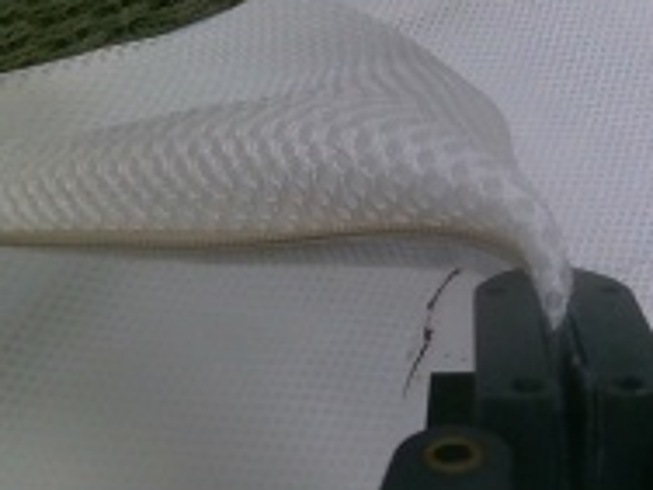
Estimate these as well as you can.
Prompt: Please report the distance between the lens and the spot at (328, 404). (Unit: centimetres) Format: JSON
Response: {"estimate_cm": 23.5}

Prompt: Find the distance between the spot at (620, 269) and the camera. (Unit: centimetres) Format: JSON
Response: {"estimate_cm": 25.3}

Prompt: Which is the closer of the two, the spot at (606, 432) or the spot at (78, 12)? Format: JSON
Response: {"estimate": "spot at (606, 432)"}

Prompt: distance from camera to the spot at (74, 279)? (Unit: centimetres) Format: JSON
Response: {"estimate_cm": 27.4}

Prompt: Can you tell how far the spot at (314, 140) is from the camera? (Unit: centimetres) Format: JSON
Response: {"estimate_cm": 14.7}

